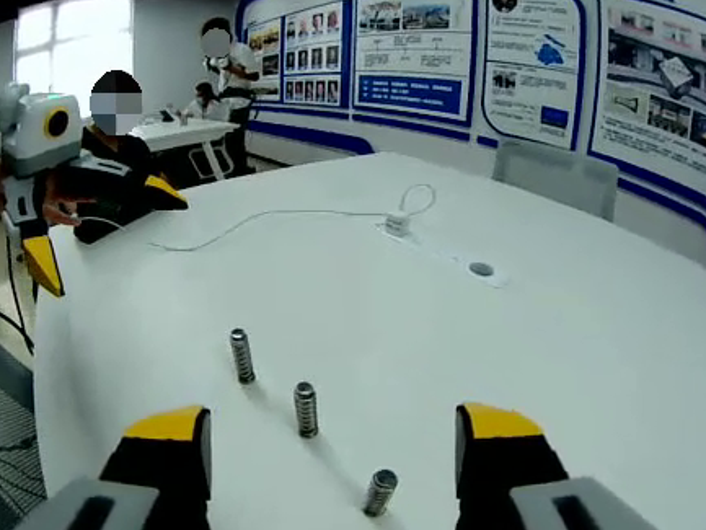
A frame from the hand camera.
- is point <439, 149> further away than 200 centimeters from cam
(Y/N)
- Y
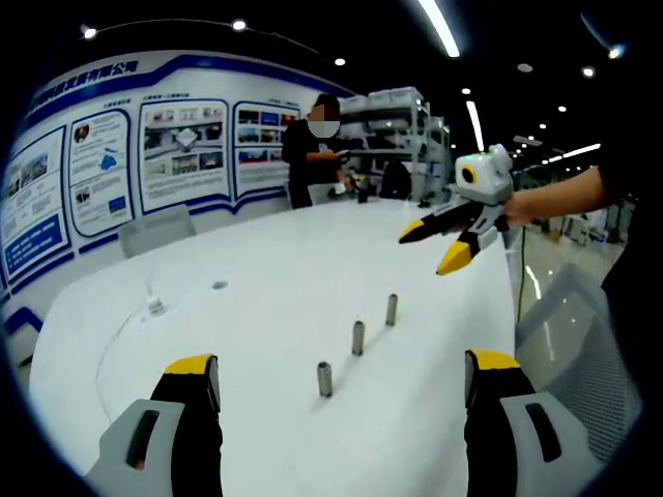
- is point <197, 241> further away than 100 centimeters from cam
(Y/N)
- N
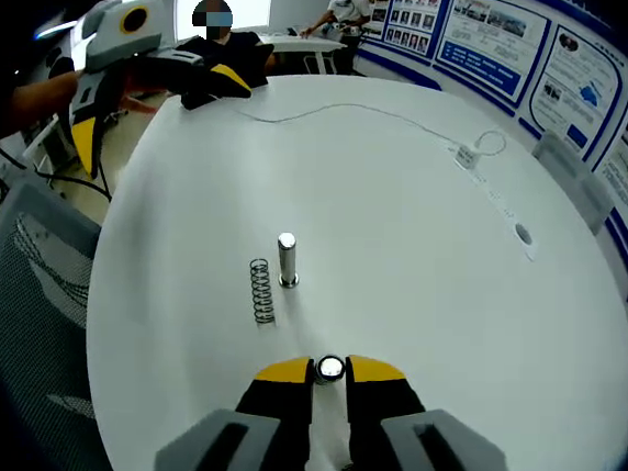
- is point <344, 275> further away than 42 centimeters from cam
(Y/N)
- N
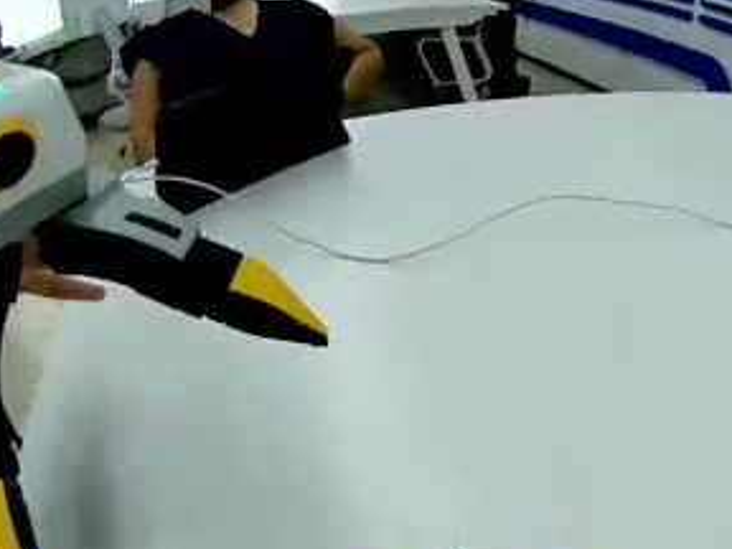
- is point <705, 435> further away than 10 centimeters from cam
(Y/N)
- Y
